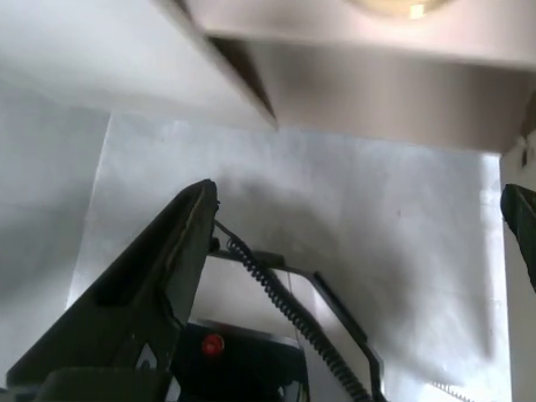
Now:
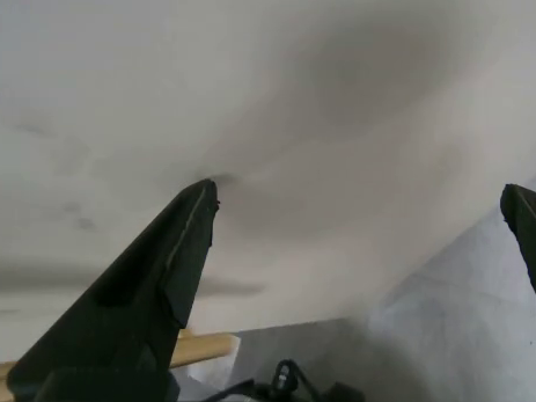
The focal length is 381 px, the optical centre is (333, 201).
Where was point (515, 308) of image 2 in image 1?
[470, 300]
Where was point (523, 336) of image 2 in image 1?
[479, 324]
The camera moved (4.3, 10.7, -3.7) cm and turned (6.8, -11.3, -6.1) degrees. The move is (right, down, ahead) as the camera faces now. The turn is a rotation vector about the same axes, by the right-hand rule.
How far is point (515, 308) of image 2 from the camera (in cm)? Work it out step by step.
In image 1: (470, 300)
Lens distortion: small
Corrected for the turn = (470, 300) rotated by (-6.8, 11.3, 6.1) degrees = (555, 383)
Parallax in y = 383 - 308 = 75 px
Pixels from centre = 383 - 201 = 182 px
Depth = (focal length * move down - pixels from centre * move ahead) / parallax = (381 * 10.7 - 182 * (-3.7)) / 75 = (4076.7 - (-673.4)) / 75 = 4750.1 / 75 = 63.3 cm
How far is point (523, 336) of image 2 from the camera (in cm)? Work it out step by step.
In image 1: (479, 324)
Lens distortion: small
Corrected for the turn = (479, 324) rotated by (-6.8, 11.3, 6.1) degrees = (565, 414)
Parallax in y = 414 - 336 = 78 px
Pixels from centre = 414 - 201 = 213 px
Depth = (focal length * move down - pixels from centre * move ahead) / parallax = (381 * 10.7 - 213 * (-3.7)) / 78 = (4076.7 - (-788.1)) / 78 = 4864.8 / 78 = 62.4 cm
